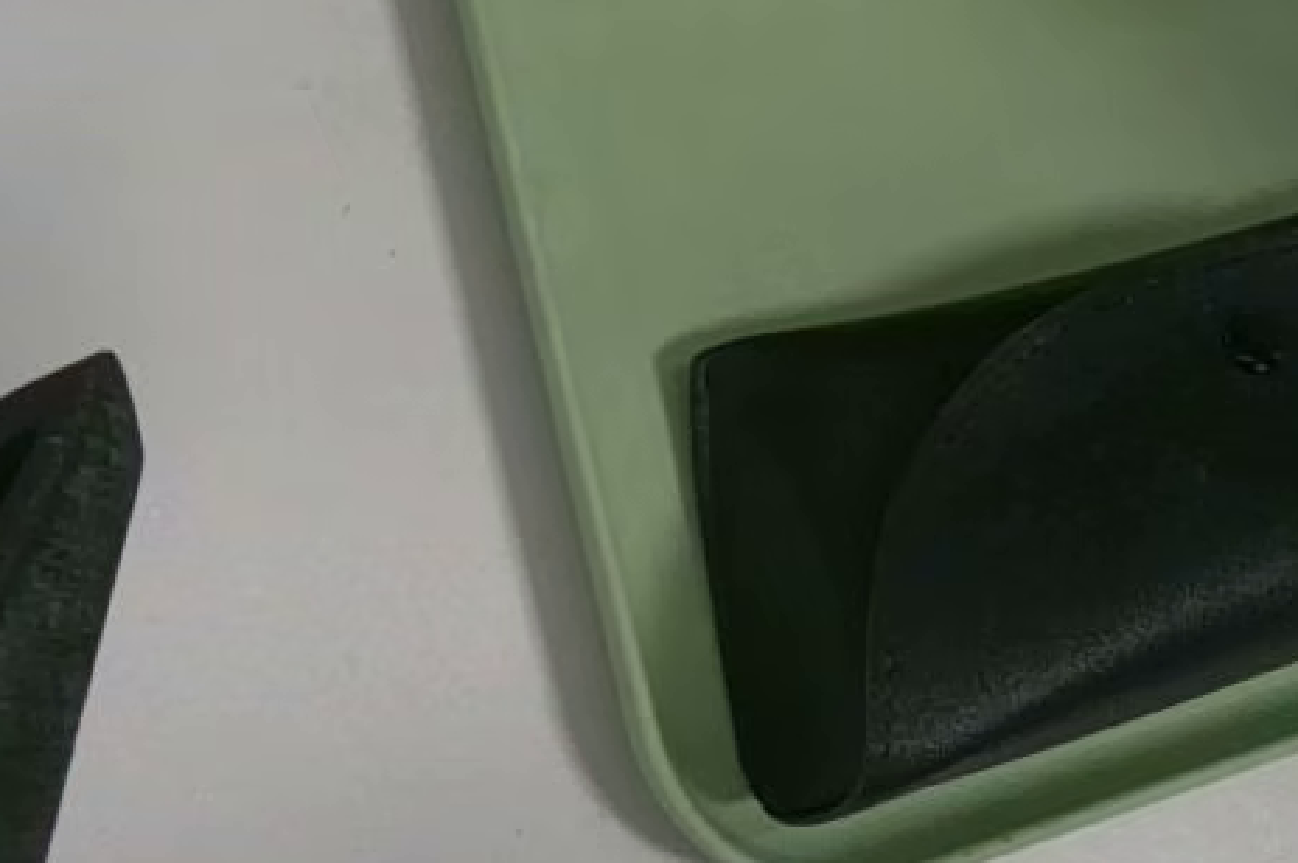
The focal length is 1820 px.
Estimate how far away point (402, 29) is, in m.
0.275
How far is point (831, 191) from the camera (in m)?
0.294
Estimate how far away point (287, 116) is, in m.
0.268
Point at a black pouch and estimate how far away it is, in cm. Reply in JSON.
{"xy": [1094, 488], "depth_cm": 26.4}
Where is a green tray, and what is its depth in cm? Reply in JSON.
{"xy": [932, 46], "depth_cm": 30.2}
